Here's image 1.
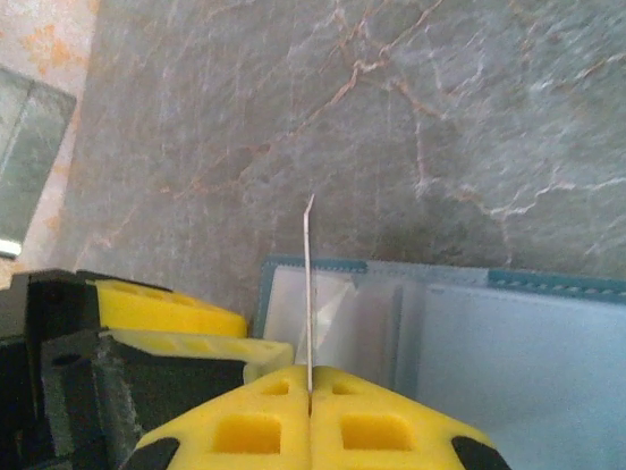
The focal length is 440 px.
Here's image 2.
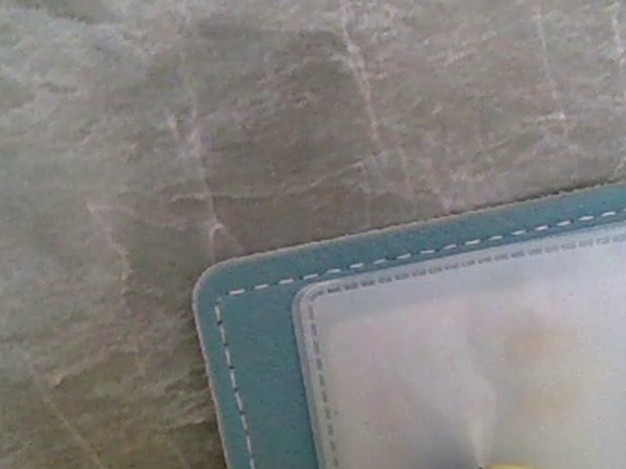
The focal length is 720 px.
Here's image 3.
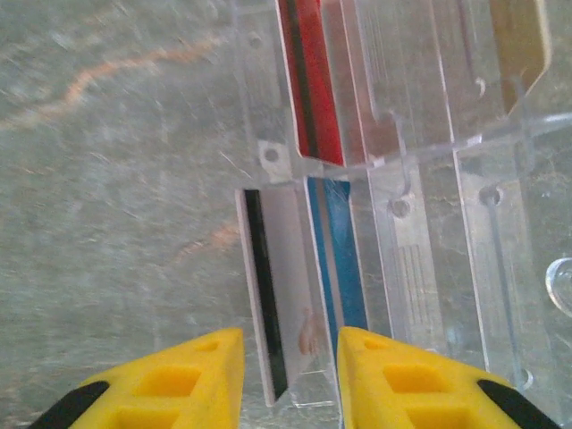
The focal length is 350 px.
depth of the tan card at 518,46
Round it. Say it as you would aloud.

eighteen centimetres

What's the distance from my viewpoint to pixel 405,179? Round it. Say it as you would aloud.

eighteen centimetres

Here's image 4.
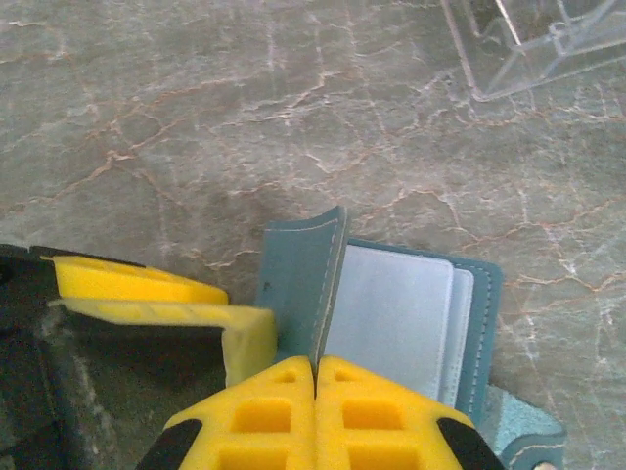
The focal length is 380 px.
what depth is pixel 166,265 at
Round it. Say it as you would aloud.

seventeen centimetres

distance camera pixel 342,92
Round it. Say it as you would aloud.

sixteen centimetres

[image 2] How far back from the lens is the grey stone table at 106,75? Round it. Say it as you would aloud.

eight centimetres

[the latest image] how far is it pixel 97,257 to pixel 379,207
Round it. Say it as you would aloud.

eleven centimetres

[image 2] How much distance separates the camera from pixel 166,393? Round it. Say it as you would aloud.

nine centimetres

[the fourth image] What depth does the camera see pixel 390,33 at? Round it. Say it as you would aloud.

fifteen centimetres

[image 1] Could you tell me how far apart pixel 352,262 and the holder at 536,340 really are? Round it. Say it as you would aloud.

six centimetres

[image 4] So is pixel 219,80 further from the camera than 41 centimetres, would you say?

nope

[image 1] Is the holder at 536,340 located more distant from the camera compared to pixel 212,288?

nope

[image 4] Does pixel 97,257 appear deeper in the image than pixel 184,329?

yep

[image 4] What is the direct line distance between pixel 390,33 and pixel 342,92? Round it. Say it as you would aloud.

three centimetres

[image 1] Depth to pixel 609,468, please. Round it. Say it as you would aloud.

nine centimetres

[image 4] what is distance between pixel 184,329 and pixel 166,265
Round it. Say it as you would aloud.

nine centimetres

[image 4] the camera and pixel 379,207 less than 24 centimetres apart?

yep

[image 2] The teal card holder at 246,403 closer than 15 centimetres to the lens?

yep

